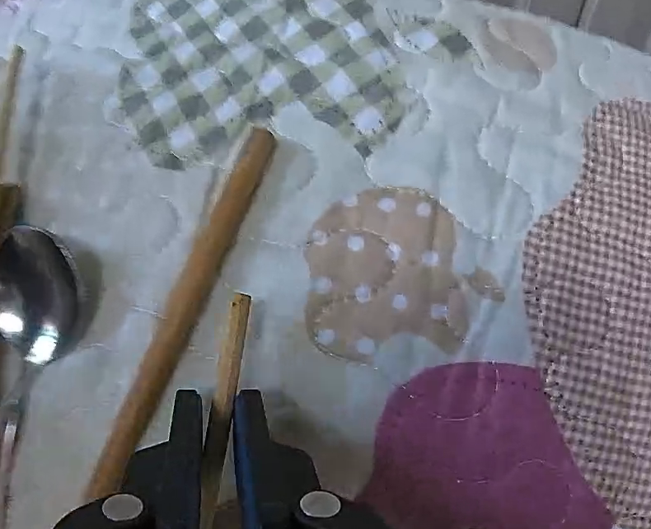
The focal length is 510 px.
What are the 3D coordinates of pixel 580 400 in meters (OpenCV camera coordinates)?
(0.070, 0.034, 0.120)

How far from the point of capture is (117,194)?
153 millimetres

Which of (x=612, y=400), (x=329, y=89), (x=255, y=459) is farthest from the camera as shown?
(x=329, y=89)

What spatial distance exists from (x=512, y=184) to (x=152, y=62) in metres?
0.130

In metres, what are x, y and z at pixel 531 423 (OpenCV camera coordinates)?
(0.055, 0.039, 0.120)

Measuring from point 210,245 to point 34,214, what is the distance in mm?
70

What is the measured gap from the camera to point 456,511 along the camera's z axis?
0.115 metres

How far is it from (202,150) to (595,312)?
12.7 centimetres

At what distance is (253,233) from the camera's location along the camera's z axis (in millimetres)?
144

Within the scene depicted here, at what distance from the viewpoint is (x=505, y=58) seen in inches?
5.97

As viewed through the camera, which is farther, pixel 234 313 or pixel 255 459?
pixel 234 313

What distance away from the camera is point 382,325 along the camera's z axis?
13.2 centimetres

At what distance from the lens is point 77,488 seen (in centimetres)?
12.4

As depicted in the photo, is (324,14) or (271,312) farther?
(324,14)

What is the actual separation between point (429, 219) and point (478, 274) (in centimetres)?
2.0

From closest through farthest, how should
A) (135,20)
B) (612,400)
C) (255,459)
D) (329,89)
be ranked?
(255,459) < (612,400) < (329,89) < (135,20)

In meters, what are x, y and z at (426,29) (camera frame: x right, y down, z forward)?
(0.038, -0.078, 0.158)

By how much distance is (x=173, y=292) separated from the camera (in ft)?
0.452

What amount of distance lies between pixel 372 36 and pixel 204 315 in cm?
10.6

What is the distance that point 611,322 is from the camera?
125mm

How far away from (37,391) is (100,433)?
0.088 ft

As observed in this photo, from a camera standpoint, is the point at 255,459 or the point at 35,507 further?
the point at 35,507

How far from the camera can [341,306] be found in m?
0.135
